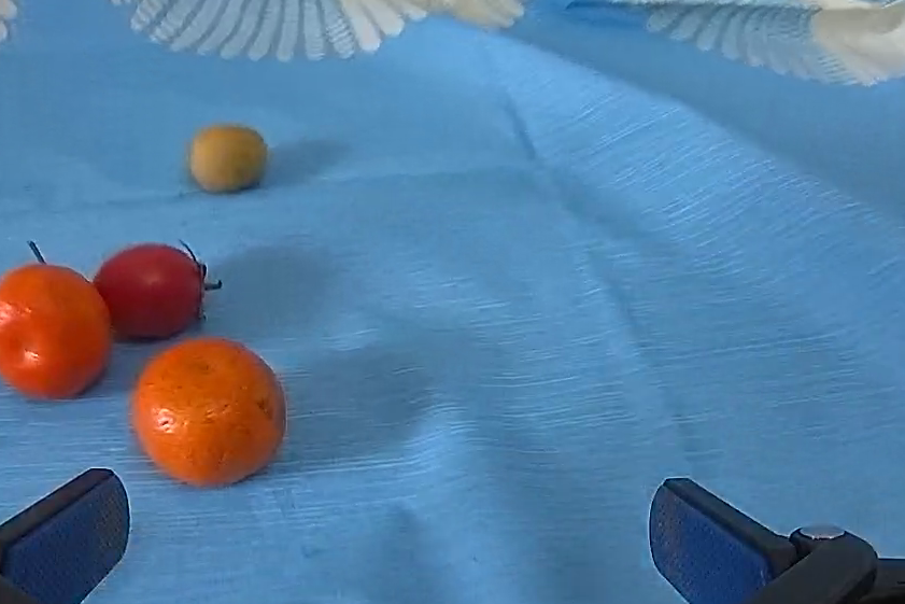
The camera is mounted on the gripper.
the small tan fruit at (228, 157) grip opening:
29 mm.
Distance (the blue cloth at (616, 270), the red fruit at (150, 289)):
146 mm.
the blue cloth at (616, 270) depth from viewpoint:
258 mm.
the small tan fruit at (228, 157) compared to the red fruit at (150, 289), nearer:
The red fruit.
